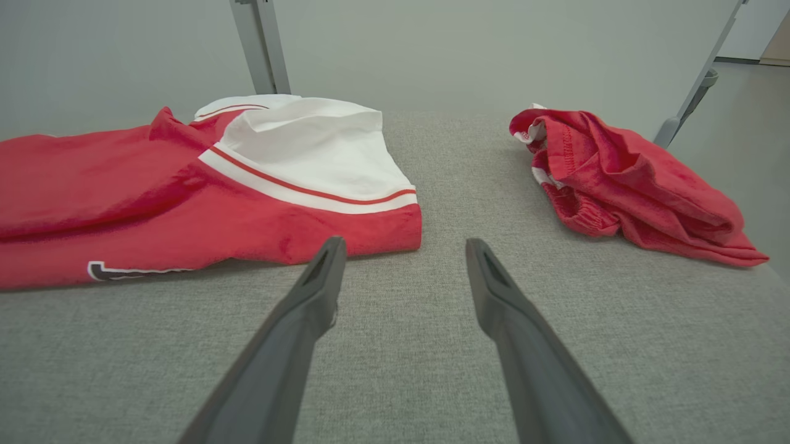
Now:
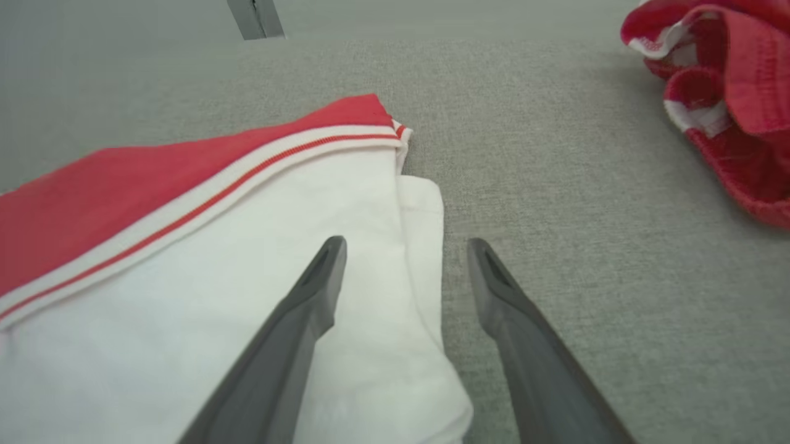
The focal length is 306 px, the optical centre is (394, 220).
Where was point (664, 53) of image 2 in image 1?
[530, 140]
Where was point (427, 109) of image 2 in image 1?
hidden
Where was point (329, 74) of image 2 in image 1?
hidden
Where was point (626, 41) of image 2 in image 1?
[512, 133]
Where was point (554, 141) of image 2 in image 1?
[464, 186]
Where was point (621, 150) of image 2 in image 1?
[503, 193]
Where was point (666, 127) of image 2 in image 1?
[534, 183]
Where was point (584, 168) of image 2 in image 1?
[479, 200]
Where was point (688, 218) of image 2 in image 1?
[533, 228]
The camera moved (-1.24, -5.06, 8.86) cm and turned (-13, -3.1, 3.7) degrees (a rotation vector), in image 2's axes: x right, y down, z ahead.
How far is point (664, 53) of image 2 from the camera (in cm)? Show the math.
Same point in image 1: (530, 140)
Lens distortion: too large to triangulate
Depth by eye ≈ 15.3 cm
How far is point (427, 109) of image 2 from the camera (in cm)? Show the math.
Same point in image 1: hidden, so can't triangulate
Depth by eye ≈ 17.9 cm
